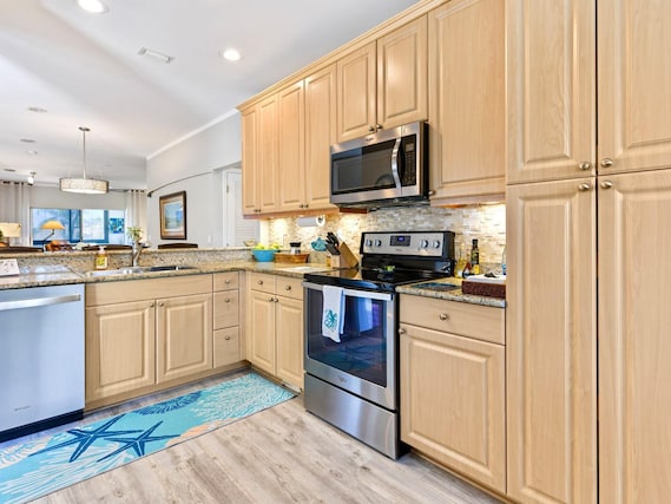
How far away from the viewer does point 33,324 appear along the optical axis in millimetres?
2112

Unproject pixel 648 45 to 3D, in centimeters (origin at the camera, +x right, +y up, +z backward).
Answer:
(97, 64, -114)

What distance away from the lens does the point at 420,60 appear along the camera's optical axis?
2049 millimetres

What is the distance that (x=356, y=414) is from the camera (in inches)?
80.9

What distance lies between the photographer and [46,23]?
2482 mm

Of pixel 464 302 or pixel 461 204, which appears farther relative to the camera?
pixel 461 204

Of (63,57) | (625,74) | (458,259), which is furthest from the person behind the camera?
(63,57)

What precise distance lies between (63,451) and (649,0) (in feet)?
10.3

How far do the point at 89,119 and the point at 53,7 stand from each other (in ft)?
8.70

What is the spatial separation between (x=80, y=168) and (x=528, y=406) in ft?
30.2

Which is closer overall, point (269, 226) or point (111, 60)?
point (111, 60)

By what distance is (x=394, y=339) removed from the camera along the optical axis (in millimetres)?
1851

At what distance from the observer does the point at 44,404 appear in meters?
2.16

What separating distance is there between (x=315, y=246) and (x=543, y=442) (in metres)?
2.05

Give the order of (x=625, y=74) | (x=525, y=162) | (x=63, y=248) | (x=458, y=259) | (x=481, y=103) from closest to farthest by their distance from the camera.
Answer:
1. (x=625, y=74)
2. (x=525, y=162)
3. (x=481, y=103)
4. (x=458, y=259)
5. (x=63, y=248)

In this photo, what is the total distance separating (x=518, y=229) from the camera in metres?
1.44

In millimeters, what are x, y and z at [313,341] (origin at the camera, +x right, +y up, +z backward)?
(-142, -575, -2381)

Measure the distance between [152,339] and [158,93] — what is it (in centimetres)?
251

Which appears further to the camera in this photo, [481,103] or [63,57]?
[63,57]

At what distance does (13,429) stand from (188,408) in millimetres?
902

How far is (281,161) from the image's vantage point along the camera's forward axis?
3086mm

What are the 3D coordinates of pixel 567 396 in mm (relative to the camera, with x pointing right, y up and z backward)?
(828, -512, -1312)

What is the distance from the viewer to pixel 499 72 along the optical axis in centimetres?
173
